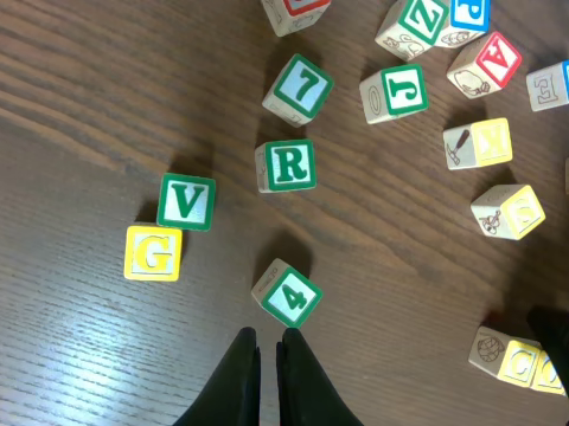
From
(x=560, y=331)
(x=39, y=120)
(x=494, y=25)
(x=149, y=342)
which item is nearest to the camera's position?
(x=39, y=120)

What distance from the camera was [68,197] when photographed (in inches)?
8.96

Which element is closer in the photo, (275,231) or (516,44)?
(275,231)

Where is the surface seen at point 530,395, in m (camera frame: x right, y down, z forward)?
(0.205, 0.153, 0.329)

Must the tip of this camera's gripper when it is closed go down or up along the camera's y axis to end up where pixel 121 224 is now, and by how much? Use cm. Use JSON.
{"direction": "up", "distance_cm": 2.7}

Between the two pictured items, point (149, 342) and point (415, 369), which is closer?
point (149, 342)

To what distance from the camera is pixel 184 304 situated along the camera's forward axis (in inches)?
9.82

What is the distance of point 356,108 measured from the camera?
0.903 feet

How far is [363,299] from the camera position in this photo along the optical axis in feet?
0.931

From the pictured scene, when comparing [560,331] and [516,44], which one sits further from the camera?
[516,44]

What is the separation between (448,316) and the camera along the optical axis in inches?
11.96

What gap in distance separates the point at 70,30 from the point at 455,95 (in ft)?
0.883

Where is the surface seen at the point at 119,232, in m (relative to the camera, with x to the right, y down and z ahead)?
(-0.104, 0.012, 0.237)

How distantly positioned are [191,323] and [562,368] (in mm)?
253

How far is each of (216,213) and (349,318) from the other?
0.403ft

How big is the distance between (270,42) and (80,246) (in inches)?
7.12

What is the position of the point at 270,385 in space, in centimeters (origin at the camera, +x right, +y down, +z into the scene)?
(-1.0, 12.0, 26.7)

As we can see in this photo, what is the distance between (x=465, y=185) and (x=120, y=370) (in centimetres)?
28.0

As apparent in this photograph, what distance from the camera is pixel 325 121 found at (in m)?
0.269

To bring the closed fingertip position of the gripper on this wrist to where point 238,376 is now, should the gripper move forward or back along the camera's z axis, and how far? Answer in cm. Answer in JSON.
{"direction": "back", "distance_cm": 2.7}

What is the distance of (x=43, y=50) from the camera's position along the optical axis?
0.723 feet

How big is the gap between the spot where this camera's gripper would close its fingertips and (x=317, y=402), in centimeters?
3.7

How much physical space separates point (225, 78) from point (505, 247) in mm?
253

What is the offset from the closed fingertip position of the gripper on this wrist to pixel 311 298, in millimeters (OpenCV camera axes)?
(22, 20, 145)

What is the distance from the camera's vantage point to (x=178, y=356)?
250 mm

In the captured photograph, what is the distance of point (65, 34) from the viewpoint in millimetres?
223

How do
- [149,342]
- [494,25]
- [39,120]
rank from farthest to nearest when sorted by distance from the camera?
[494,25]
[149,342]
[39,120]
